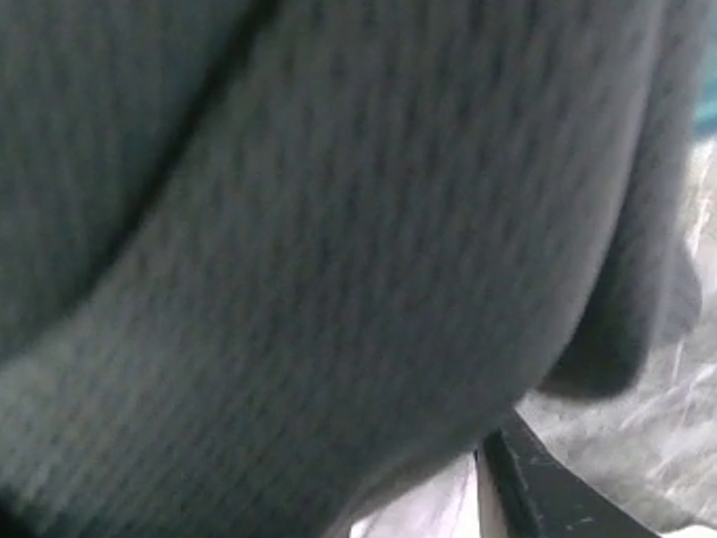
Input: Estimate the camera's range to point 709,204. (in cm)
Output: 13.9 centimeters.
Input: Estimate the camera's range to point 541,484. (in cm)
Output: 9.6 centimeters.
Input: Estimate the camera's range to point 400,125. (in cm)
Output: 4.6 centimeters.
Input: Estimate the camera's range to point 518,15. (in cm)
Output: 4.4 centimeters.
